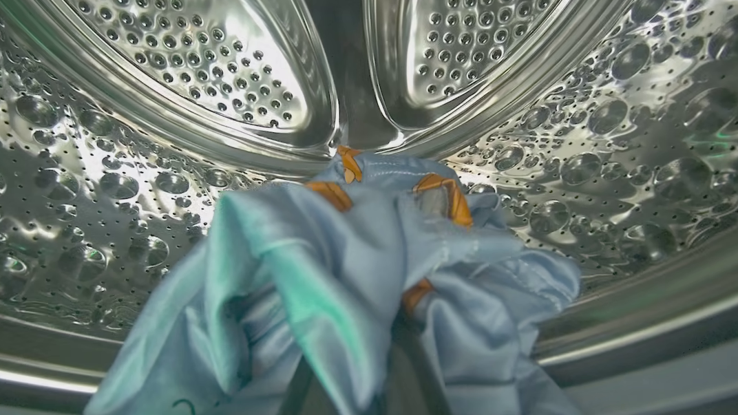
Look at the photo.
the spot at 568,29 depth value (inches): 10.9
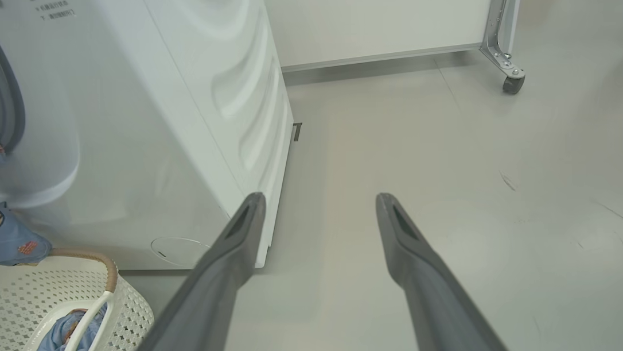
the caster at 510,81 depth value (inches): 29.9
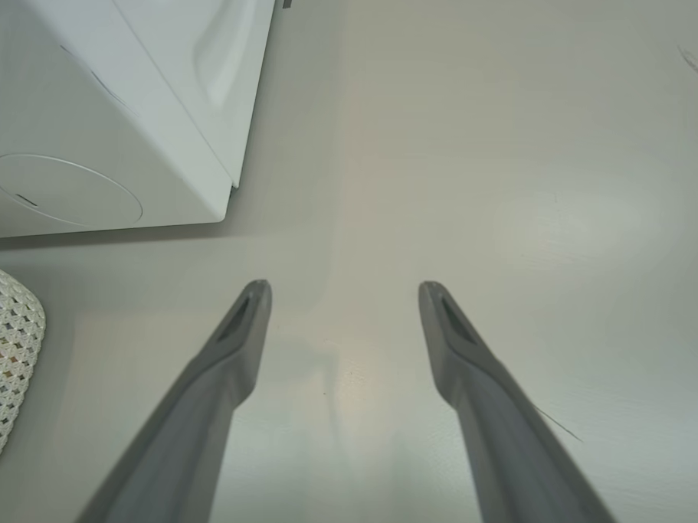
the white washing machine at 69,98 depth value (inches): 8.5
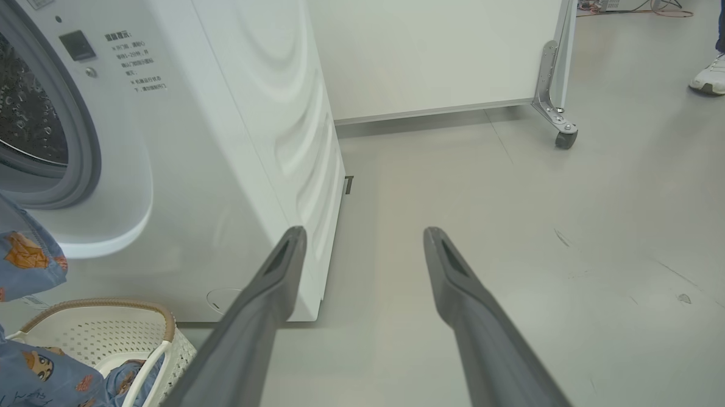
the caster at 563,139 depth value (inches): 32.3
